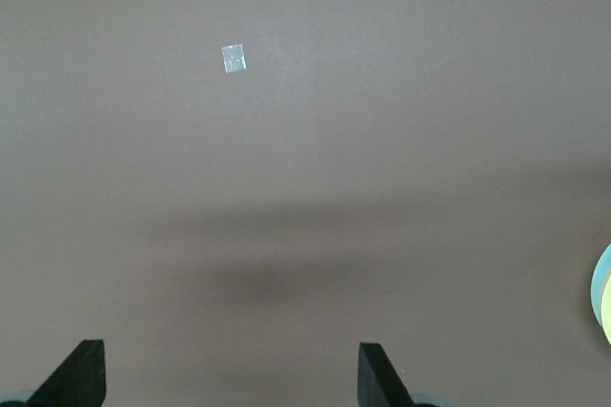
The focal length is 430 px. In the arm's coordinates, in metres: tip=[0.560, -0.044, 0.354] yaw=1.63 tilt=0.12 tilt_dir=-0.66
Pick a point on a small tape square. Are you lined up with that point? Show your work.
Small tape square: pixel (235, 62)
Where the gripper would land: (274, 187)
Error right in the picture ≈ -0.041 m
Error up in the picture ≈ 0.148 m
Picture right, in the arm's axes = (cos(yaw), sin(yaw)) = (cos(1.63), sin(1.63)) = (-0.059, 0.998)
Picture up, in the arm's axes = (-sin(yaw), cos(yaw)) = (-0.998, -0.059)
Move = error right × picture right + error up × picture up = -0.041 × (-0.059, 0.998) + 0.148 × (-0.998, -0.059) = (-0.145, -0.050) m
Target = tip + move = (0.560, -0.044) + (-0.145, -0.050) = (0.415, -0.094) m
Distance to move = √((-0.145)² + (-0.050)²) = 0.153 m
Lined up (within 0.02 m)? 0.153 ≥ 0.02, so no
